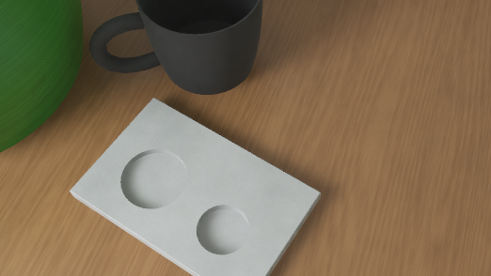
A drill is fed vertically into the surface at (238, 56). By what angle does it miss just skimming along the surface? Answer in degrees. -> 5
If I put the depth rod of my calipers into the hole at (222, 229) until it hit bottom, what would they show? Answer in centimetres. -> 0.6
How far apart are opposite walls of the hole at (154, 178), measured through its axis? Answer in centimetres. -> 3.9
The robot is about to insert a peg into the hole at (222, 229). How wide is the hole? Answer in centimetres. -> 3.0
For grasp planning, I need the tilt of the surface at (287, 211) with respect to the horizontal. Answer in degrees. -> 0
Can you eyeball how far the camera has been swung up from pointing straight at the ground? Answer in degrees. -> 30
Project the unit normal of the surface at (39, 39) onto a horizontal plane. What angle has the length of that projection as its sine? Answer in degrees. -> 83
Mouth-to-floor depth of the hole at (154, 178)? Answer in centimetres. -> 0.5
